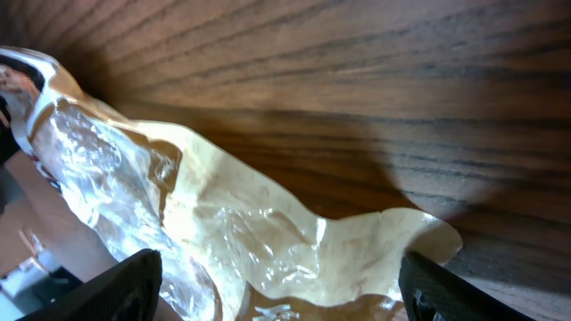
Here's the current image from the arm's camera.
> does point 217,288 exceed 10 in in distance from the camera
No.
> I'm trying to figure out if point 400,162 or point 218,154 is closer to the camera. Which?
point 400,162
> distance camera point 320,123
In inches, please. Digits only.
3.4
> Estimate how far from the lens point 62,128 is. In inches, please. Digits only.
5.5
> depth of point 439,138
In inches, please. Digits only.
2.8
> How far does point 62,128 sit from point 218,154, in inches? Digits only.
3.4
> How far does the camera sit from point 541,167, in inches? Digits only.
2.5
